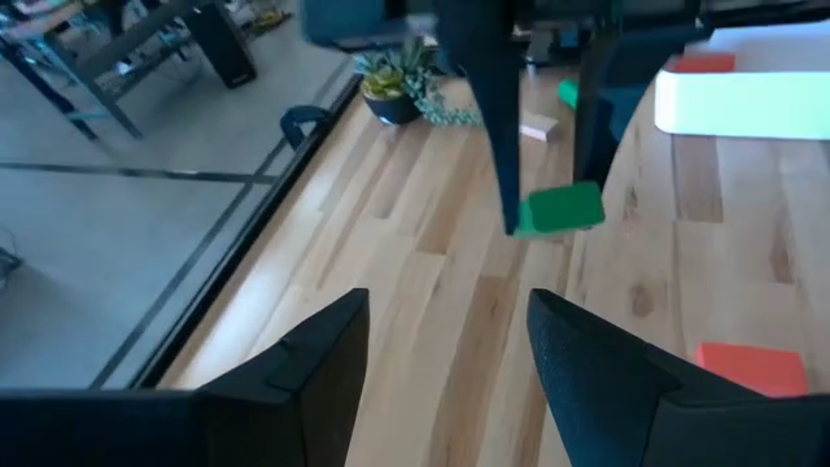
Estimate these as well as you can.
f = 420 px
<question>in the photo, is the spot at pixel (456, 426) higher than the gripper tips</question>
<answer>No.</answer>
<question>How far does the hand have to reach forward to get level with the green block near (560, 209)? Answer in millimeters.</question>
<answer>The green block near (560, 209): 40 mm.</answer>
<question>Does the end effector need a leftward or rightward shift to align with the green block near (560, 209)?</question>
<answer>From what I can see, right.</answer>
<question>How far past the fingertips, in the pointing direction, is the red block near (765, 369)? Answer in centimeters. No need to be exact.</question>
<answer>The red block near (765, 369) is 15 cm ahead.</answer>
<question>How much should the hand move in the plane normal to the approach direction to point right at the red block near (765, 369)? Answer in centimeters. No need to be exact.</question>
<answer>The gripper should go 24 cm to the right and 14 cm down.</answer>
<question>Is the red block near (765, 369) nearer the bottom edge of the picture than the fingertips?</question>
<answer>Yes.</answer>
